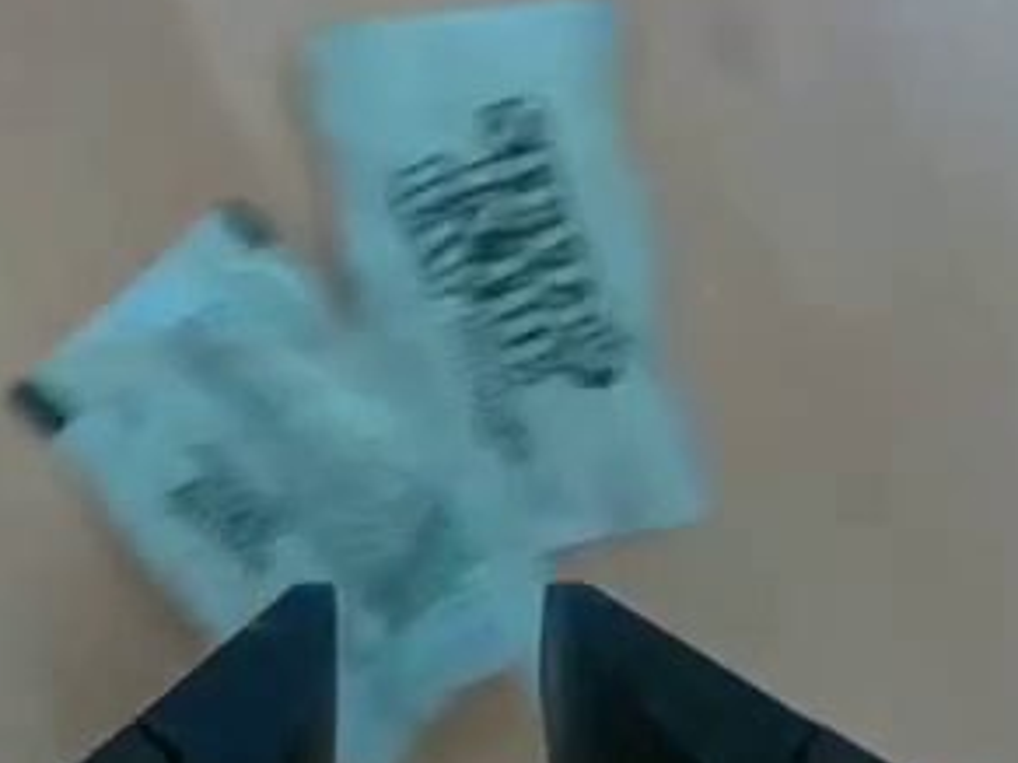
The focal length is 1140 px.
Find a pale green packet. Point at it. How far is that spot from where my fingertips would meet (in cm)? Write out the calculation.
Where the fingertips would meet: pixel (447, 640), depth: about 11.0 cm
Pale green packet: pixel (274, 484), depth: about 12.1 cm
Ahead = object depth - fingertip depth = 12.1 - 11.0 = 1.1 cm
Right of the fingertips: about -1.7 cm
Down from the fingertips: about -1.5 cm
Distance = sqrt(ahead^2 + right^2 + down^2) = sqrt(1.1^2 + (-1.7)^2 + (-1.5)^2) = 2.5 cm
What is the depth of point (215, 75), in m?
0.12
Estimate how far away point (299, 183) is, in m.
0.12
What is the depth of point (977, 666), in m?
0.12
